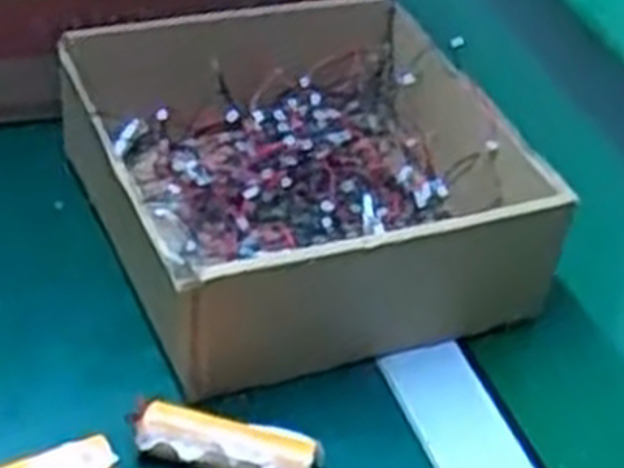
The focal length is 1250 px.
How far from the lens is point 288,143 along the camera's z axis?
64.7cm

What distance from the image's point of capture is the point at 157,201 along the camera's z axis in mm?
630

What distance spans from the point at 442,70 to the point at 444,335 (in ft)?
0.498

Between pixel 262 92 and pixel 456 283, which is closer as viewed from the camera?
pixel 456 283

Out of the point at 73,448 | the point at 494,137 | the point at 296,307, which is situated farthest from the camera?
the point at 494,137

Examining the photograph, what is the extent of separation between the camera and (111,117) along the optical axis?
643 mm

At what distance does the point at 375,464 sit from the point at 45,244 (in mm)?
207

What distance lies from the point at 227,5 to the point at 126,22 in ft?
0.179

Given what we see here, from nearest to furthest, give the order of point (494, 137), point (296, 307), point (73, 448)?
point (73, 448)
point (296, 307)
point (494, 137)

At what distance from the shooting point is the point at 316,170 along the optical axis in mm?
641

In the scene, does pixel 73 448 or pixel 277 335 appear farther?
pixel 277 335

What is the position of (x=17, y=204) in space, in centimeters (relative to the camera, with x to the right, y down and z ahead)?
(-14.8, -1.5, 63.3)

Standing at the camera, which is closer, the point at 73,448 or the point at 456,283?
the point at 73,448

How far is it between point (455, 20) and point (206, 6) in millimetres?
676

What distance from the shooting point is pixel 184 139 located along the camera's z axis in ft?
2.144

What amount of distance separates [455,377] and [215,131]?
182 millimetres

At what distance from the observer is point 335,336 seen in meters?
0.550

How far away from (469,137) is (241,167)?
0.115 m

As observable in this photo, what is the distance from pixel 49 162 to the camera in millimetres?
653

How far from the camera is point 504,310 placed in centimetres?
58.3

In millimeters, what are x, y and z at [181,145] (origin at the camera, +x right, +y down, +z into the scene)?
(-67, -46, 648)

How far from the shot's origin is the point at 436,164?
66.8cm

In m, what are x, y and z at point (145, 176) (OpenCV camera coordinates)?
(-0.085, -0.029, 0.642)
